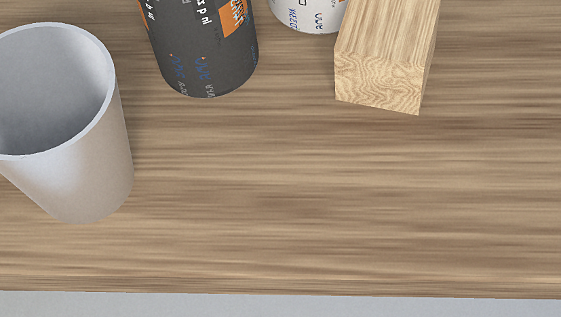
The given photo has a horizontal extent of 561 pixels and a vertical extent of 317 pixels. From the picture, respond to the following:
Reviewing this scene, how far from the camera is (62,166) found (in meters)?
0.42

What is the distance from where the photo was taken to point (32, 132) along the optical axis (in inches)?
19.51

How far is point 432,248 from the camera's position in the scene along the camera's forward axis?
1.547ft

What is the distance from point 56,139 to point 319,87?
0.17 meters

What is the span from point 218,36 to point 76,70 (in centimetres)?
8.2

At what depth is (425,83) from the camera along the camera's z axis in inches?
20.57

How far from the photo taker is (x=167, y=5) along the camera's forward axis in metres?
0.45

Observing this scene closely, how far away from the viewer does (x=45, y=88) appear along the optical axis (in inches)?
18.95

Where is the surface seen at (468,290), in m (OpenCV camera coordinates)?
(0.107, 0.075, 0.474)

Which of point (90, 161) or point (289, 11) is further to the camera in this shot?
point (289, 11)

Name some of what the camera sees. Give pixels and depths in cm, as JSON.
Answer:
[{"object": "cube", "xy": [386, 51], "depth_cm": 47.8}, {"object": "cup", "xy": [52, 110], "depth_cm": 49.5}]

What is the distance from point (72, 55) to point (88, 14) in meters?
0.13

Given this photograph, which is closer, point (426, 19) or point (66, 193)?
point (66, 193)

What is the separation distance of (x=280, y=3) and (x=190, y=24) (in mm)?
92

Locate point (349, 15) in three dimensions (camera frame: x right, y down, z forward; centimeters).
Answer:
(4.1, -8.5, 49.3)

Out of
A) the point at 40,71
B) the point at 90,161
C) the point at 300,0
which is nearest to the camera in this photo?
the point at 90,161

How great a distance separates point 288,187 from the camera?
0.50 m

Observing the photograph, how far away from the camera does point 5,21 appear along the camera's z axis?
1.907 feet
